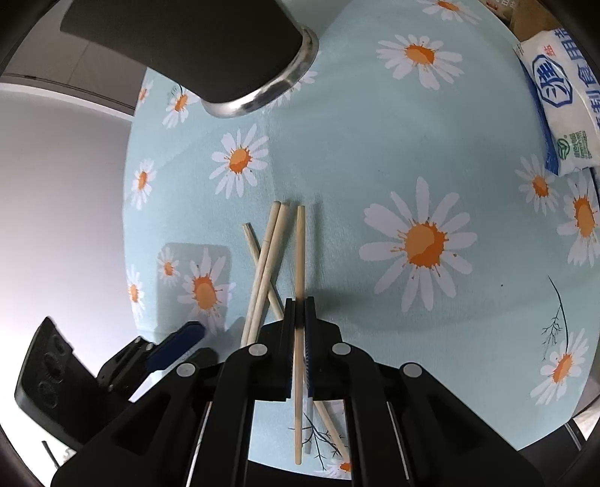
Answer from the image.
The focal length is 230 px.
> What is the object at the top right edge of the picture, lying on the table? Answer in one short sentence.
It is a white and blue plastic packet with printed writing on it.
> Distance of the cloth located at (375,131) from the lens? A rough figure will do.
12 cm
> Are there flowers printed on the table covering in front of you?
Yes, there are.
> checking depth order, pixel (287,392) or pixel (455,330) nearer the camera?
Pixel (287,392)
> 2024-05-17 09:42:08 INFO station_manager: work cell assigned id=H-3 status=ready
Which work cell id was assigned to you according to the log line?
H-3
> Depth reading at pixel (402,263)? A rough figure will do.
11 cm
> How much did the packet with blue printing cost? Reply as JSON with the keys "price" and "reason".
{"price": null, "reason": "The photo doesn't show what the packet cost."}
